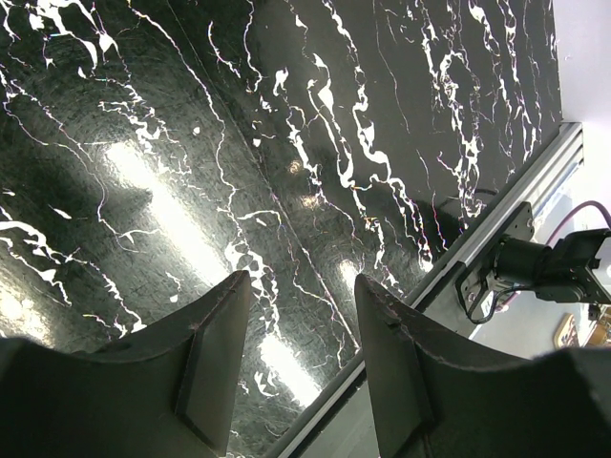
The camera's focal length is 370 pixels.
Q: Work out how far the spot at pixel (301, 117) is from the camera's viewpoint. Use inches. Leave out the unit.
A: 12.4
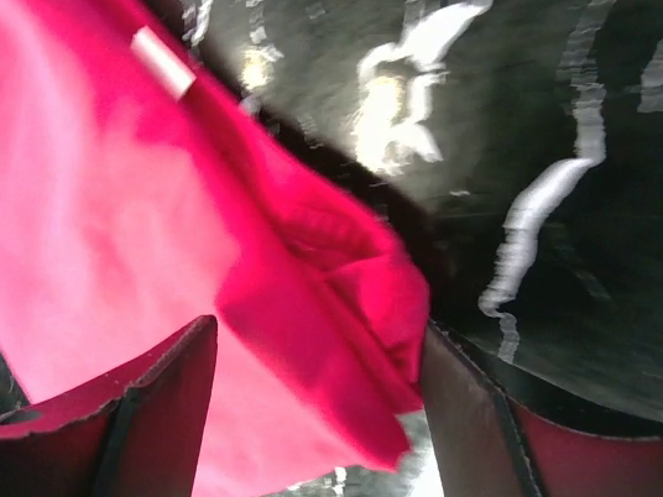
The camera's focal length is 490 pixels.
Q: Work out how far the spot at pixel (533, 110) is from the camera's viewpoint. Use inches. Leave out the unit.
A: 4.6
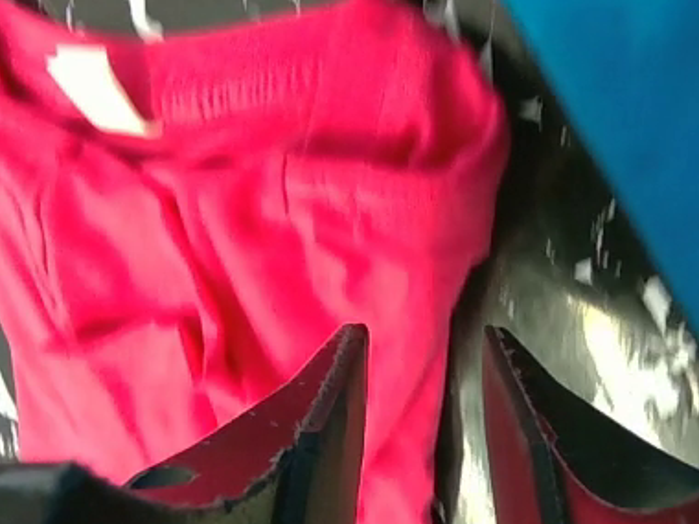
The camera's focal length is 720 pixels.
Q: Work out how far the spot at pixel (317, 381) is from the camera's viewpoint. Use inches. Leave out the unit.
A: 4.5
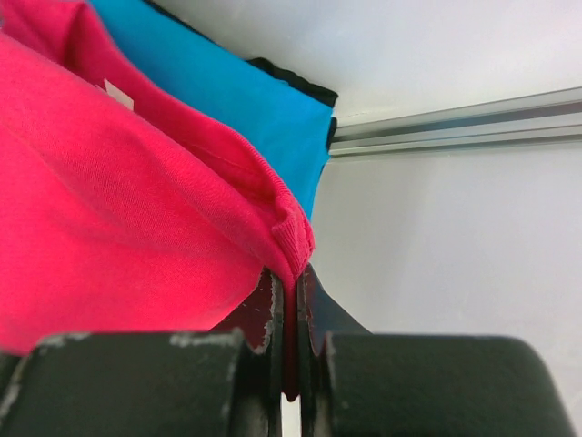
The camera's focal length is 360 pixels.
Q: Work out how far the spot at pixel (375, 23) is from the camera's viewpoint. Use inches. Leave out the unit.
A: 9.5
